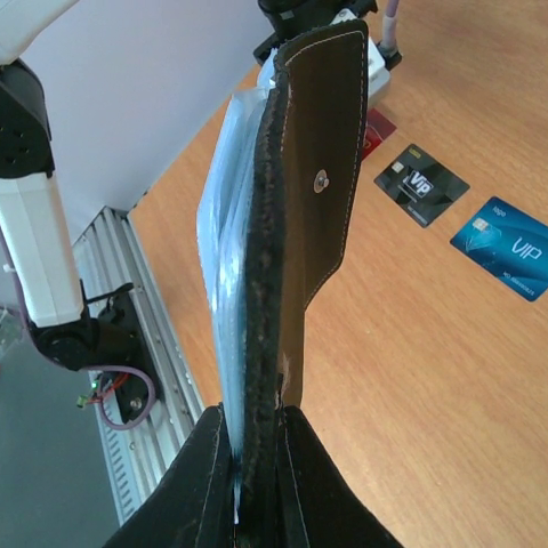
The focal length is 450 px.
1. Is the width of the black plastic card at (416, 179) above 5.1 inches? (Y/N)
N
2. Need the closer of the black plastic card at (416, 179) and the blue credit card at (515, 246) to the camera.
the blue credit card
